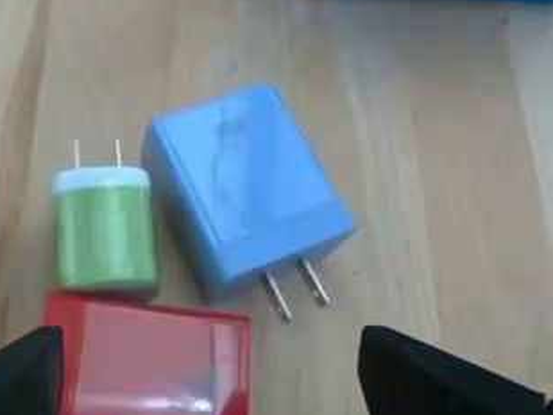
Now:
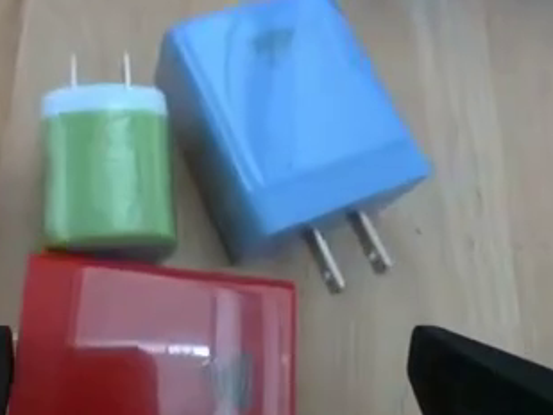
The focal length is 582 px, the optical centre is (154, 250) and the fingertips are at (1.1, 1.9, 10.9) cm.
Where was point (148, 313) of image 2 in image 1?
[140, 340]
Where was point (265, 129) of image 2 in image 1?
[228, 198]
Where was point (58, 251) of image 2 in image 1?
[68, 293]
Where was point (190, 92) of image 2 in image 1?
[168, 170]
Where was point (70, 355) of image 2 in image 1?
[78, 371]
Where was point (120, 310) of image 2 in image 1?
[118, 339]
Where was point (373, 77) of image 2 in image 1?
[310, 155]
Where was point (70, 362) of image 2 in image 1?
[79, 377]
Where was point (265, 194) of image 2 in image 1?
[228, 247]
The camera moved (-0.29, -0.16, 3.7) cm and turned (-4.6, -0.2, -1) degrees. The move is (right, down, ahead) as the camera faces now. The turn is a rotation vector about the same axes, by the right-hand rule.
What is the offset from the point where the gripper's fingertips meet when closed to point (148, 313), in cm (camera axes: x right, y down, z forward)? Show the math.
In image 1: (140, 340)
Lens distortion: small
Corrected for the turn = (140, 340) rotated by (4.6, 0.2, 1) degrees = (141, 292)
Shift in y = 292 - 313 = -21 px
Pixels from centre = 292 - 250 = 42 px
Depth = (focal length × move down - pixels from centre × move ahead) / shift = (582 × (-0.16) - 42 × 3.7) / (-21) = (-93.12 - 155.4) / (-21) = -248.52 / (-21) = 11.8 cm
Right of the camera = (x - centre x) × depth / focal length = (148 - 154) × 11.8 / 582 = -0.1 cm
Down from the camera = (y - centre y) × depth / focal length = (313 - 250) × 11.8 / 582 = 1.3 cm
From the fingertips = (right, down, depth) - fingertips = (-0.1, 1.3, 11.8) - (1.1, 1.9, 10.9) = (-1.2, -0.6, 0.9) cm
Between the fingers? maybe
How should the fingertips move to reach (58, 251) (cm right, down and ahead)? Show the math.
In image 1: (68, 293)
Lens distortion: small
Corrected for the turn = (68, 293) rotated by (4.6, 0.2, 1) degrees = (70, 245)
Shift in x = 70 - 58 = 12 px
Pixels from centre = 70 - 154 = -84 px
Depth = (focal length × move right - pixels from centre × move ahead) / shift = (582 × (-0.29) - (-84) × 3.7) / 12 = (-168.78 - (-310.8)) / 12 = 142.02 / 12 = 11.8 cm
Right of the camera = (x - centre x) × depth / focal length = (58 - 154) × 11.8 / 582 = -1.9 cm
Down from the camera = (y - centre y) × depth / focal length = (251 - 250) × 11.8 / 582 = 0.0 cm
From the fingertips = (right, down, depth) - fingertips = (-1.9, 0.0, 11.8) - (1.1, 1.9, 10.9) = (-3.0, -1.9, 0.9) cm
Between the fingers? maybe
